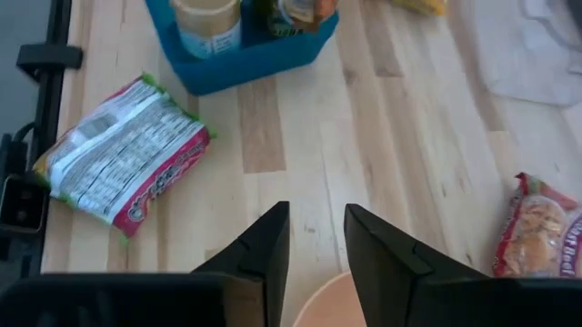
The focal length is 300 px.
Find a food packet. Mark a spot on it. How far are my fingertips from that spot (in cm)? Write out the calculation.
Where the fingertips would meet: pixel (320, 215), depth ≈ 10.9 cm
Food packet: pixel (124, 154), depth ≈ 25.6 cm
Forward = object depth - fingertip depth = 25.6 - 10.9 = 14.7 cm
Right of the fingertips ≈ -15.7 cm
Down from the fingertips ≈ -2.7 cm
Total distance = √(forward² + right² + down²) = √(14.7² + (-15.7)² + (-2.7)²) = 21.7 cm
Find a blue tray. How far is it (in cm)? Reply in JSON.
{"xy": [269, 54], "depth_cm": 31.1}
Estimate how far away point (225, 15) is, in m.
0.247
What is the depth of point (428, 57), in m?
0.403
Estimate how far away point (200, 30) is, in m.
0.253
